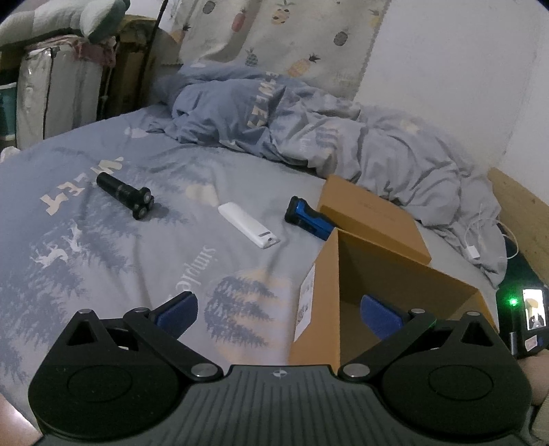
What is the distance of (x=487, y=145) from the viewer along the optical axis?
111.4 centimetres

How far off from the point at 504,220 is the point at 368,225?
3.676 feet

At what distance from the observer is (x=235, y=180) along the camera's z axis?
585 millimetres

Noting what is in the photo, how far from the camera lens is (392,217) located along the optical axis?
0.64 m

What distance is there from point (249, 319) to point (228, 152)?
1.867ft

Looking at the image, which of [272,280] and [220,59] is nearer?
[272,280]

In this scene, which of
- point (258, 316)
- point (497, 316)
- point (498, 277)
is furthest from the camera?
point (498, 277)

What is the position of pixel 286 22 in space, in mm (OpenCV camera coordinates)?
(12, -1069, 970)

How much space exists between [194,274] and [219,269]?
1.50 inches

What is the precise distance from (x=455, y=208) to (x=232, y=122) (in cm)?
86.0

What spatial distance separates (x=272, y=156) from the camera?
77.0cm

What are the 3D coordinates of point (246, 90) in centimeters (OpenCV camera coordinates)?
(-12.6, -47.6, 74.8)

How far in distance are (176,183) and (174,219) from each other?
0.423ft

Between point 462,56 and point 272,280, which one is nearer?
point 272,280

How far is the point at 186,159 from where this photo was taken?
1.954 ft

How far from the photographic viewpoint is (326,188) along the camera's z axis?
2.015ft

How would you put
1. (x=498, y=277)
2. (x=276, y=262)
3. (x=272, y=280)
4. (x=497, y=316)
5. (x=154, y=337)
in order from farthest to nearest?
(x=498, y=277) > (x=497, y=316) > (x=276, y=262) > (x=272, y=280) > (x=154, y=337)

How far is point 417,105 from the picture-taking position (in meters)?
1.10

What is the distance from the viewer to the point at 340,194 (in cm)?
61.9

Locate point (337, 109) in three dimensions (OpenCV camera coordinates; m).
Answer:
(0.240, -0.563, 1.049)

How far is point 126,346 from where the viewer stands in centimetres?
7.9

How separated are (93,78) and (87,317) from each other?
1.22 metres

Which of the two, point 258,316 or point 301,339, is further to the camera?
point 258,316
